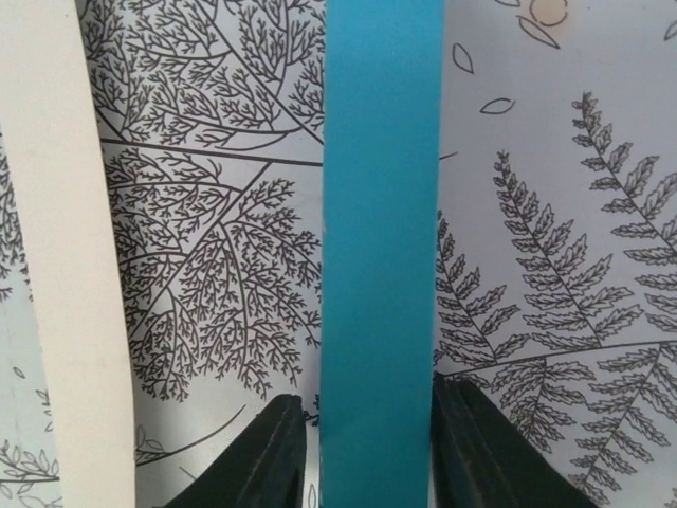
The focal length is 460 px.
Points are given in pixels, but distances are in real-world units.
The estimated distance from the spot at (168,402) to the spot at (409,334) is 6.1 centimeters.
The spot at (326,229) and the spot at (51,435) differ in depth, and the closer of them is the spot at (326,229).
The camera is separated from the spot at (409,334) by 8.2 centimeters.
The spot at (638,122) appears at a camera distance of 8.8 centimeters.
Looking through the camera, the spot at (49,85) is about 10.2 centimeters away.
